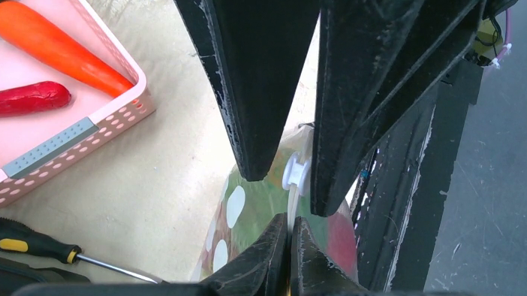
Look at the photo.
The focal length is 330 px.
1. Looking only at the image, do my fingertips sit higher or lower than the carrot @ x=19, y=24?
lower
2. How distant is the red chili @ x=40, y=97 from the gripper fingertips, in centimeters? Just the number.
35.4
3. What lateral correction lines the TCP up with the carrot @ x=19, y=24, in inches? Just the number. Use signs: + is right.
-11.7
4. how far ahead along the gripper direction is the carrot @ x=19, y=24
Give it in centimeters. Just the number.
25.9
